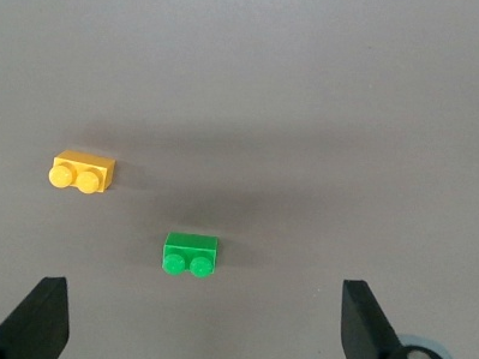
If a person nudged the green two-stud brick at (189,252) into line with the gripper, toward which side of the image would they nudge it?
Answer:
Right.
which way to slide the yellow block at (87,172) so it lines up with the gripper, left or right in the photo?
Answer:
Right.
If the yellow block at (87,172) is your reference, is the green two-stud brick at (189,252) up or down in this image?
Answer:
Down.
